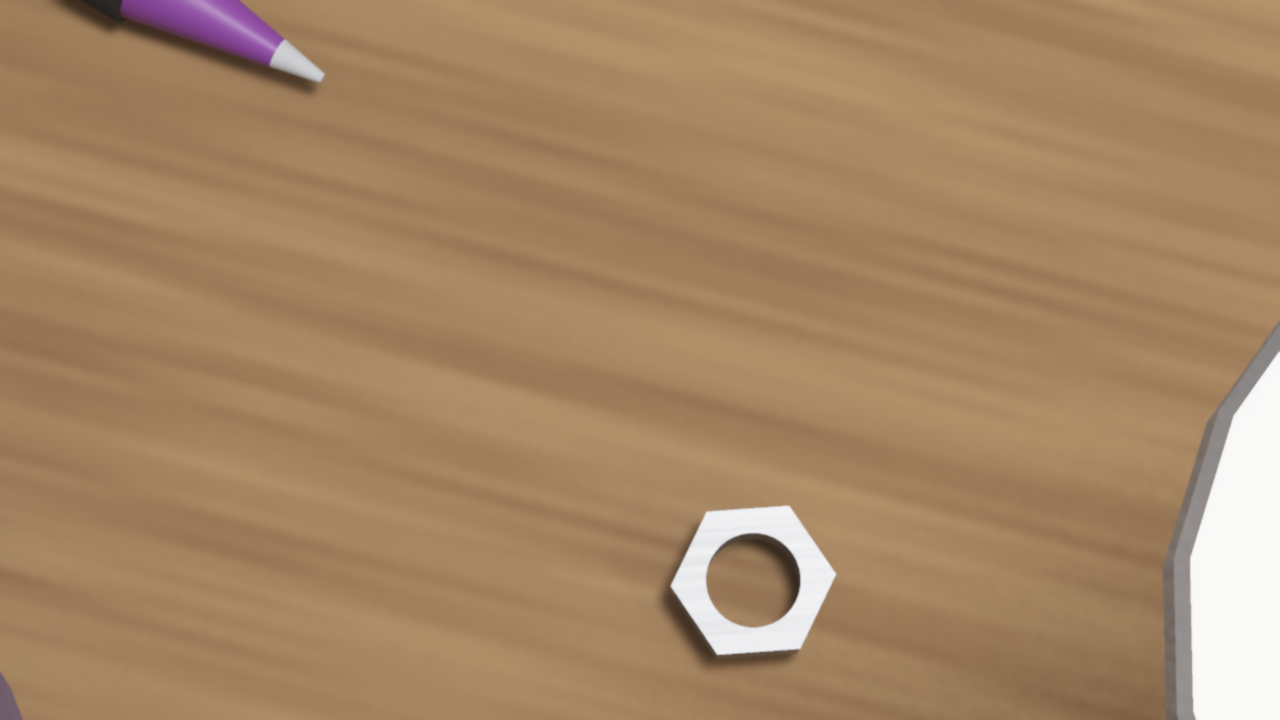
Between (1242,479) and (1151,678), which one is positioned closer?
(1242,479)

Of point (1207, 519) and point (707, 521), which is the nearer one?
point (1207, 519)

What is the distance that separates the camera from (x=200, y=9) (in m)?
0.60

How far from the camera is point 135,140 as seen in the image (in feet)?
1.99

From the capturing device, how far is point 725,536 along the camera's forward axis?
1.927 feet

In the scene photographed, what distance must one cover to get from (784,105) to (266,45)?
0.07 meters

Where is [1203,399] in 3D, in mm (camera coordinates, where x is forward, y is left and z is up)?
(600, -78, -5)

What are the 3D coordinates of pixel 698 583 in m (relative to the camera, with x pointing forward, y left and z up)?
(0.587, -0.008, -0.030)

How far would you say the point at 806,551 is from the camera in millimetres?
587

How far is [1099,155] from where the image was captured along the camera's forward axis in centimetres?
60.5

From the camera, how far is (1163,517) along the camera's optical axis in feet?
1.96

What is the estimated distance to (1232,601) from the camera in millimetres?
286

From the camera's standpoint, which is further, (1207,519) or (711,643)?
(711,643)

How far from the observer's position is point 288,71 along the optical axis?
59.9 centimetres

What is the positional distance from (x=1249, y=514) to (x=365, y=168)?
329 millimetres

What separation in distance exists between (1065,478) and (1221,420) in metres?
0.31
